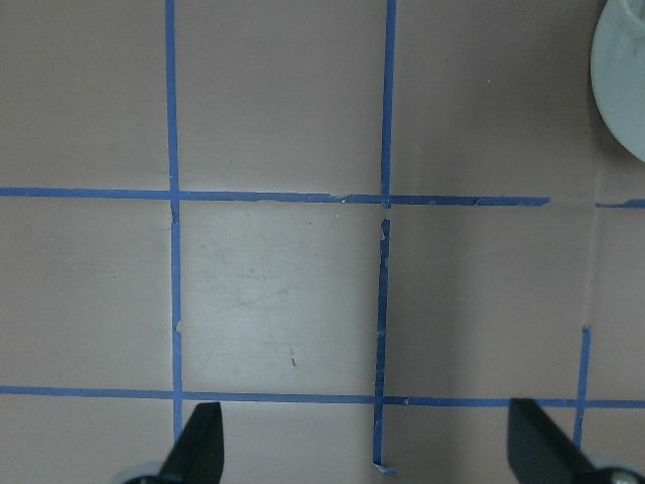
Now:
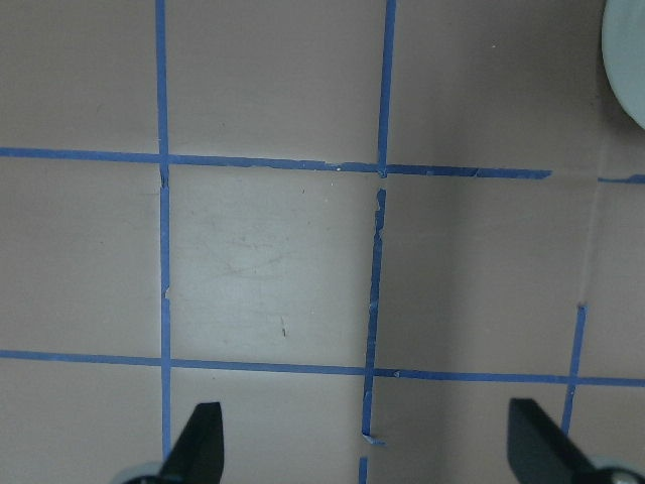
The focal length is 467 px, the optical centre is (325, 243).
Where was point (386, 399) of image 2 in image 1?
[396, 427]
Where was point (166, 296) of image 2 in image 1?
[178, 329]
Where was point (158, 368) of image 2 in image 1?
[170, 401]
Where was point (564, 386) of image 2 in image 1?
[573, 410]
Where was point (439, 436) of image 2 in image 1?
[451, 463]
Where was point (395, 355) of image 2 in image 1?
[404, 382]
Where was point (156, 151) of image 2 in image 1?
[167, 188]
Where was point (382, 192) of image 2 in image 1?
[386, 222]
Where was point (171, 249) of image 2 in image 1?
[182, 283]
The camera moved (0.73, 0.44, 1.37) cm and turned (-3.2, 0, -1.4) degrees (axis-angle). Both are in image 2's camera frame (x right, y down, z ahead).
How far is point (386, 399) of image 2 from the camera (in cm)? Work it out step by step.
Match in image 1: (396, 427)
Lens distortion: small
Without the rotation = (396, 427) rotated by (3.2, 0, 1.4) degrees = (390, 399)
Disparity in x = 390 − 386 = 4 px, too small to triangulate
Depth ≈ 55.9 cm
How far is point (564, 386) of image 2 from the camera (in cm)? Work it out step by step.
Match in image 1: (573, 410)
Lens distortion: small
Without the rotation = (573, 410) rotated by (3.2, 0, 1.4) degrees = (565, 387)
Disparity in x = 565 − 564 = 1 px, too small to triangulate
Depth ≈ 55.4 cm
